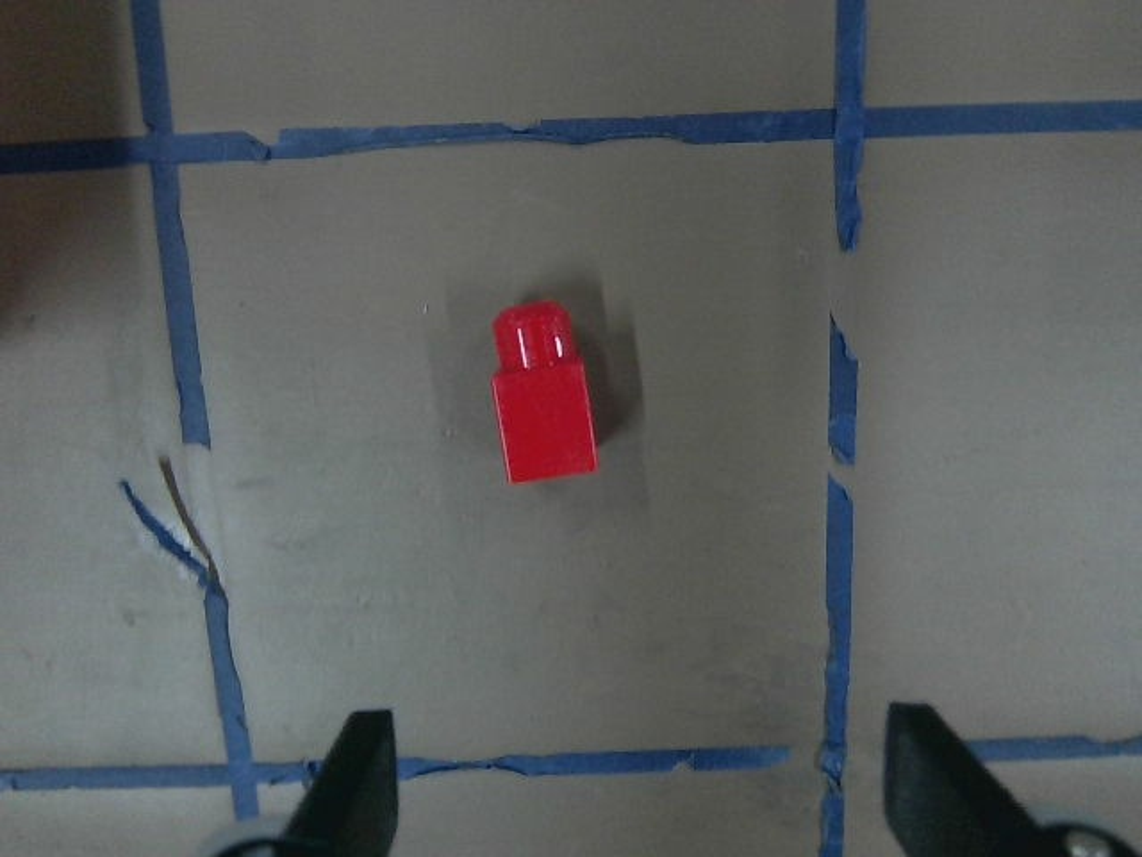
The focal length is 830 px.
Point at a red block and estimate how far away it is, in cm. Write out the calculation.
Pixel: (541, 393)
Opposite edges: (527, 306), (554, 477)
Size in pixels = √((554 - 527)² + (477 - 306)²) = 173 px
True size ≈ 5.8 cm
Distance from the camera = focal length × true size / size in pixels = 830 × 5.8 / 173 = 27.8 cm
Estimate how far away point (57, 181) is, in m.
0.287
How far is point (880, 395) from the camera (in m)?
0.303
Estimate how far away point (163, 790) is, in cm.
33.6
